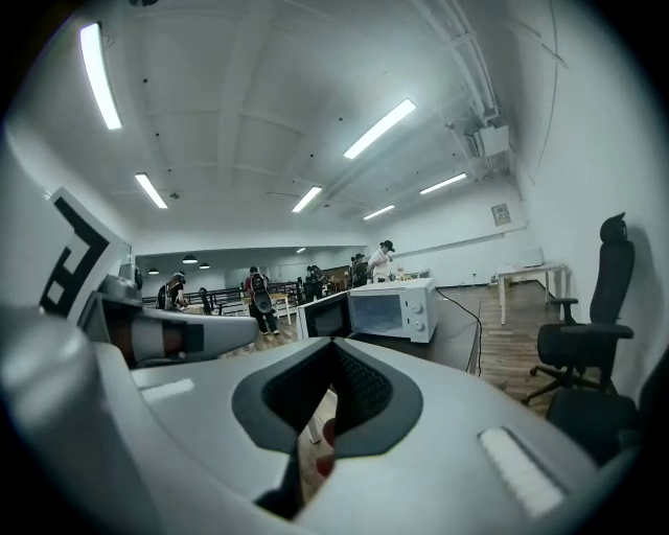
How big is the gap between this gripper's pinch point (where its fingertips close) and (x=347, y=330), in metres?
0.804

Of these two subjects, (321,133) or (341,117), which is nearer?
(341,117)

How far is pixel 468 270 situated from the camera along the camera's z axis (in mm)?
3943

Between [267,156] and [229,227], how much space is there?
7.435ft

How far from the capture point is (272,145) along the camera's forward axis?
2659mm

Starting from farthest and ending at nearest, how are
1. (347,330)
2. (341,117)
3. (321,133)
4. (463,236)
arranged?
(463,236) → (321,133) → (341,117) → (347,330)

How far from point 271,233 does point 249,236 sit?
657 mm

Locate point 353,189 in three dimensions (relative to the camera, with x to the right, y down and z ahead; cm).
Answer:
(55.2, -218.9, 447.3)

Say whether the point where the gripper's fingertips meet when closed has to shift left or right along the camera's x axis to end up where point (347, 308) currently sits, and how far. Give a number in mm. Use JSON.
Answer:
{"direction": "right", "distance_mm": 76}

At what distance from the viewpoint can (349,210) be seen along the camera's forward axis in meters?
5.863

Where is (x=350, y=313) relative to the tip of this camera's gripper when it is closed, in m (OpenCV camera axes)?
(0.094, 0.240, 0.768)

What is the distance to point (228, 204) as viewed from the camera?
3951 mm

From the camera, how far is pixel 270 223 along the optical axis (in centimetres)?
457.1

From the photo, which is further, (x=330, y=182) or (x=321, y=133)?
(x=330, y=182)

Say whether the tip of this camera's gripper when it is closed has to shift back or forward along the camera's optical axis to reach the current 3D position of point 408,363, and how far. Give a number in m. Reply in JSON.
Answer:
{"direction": "back", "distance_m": 0.037}

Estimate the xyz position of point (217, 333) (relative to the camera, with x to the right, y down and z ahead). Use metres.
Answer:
(-0.094, 0.057, 0.103)

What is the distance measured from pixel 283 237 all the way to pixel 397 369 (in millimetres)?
5045

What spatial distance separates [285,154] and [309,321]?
3615 millimetres

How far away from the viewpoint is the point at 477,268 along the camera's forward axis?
12.313 ft

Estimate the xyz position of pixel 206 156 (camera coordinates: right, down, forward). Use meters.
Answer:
(-2.739, -2.267, 2.418)

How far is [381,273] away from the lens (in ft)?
9.970

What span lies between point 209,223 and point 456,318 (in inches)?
209.97

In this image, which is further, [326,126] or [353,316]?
[326,126]

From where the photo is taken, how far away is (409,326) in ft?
2.179

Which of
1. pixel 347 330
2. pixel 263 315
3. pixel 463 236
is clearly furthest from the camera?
pixel 463 236

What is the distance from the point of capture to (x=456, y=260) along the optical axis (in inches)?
164.75

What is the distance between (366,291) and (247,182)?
437.6cm
